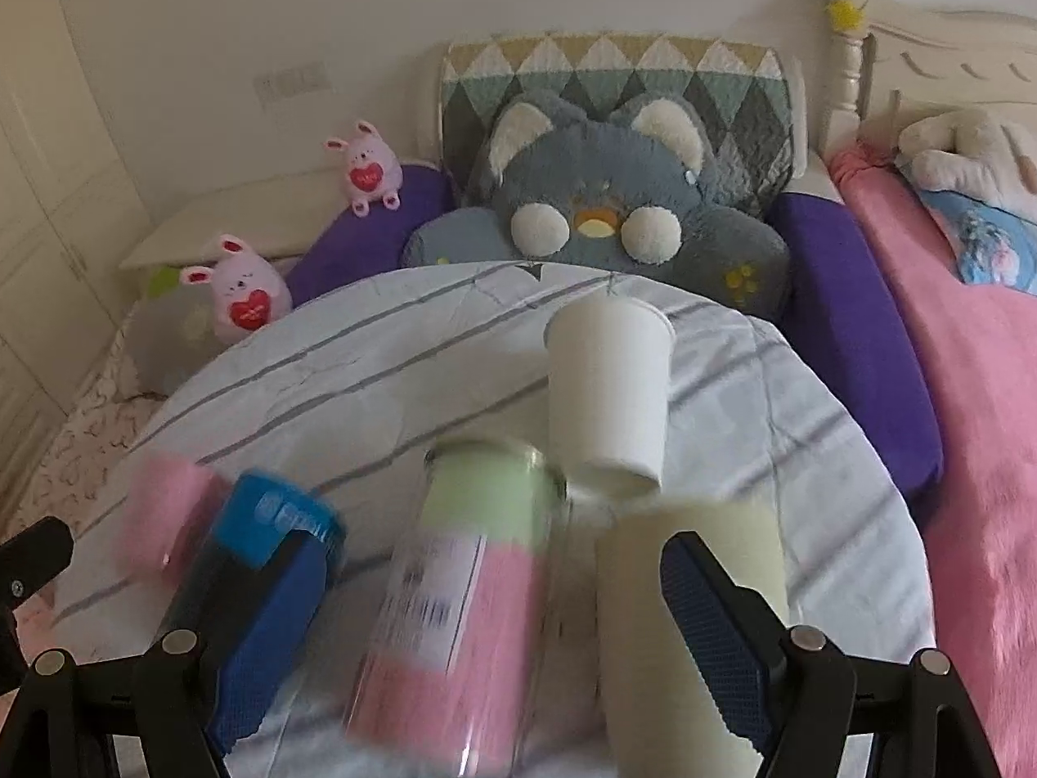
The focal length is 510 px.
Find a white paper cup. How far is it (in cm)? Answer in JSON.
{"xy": [612, 402], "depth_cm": 22.6}
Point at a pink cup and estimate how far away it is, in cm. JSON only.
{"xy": [162, 520], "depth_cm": 22.6}
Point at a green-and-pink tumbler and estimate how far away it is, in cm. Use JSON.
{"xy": [461, 596], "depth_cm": 17.1}
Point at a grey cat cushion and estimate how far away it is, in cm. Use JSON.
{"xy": [599, 195], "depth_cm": 73.7}
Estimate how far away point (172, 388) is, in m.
1.007
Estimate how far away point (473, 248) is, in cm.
80.0
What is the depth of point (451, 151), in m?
0.902
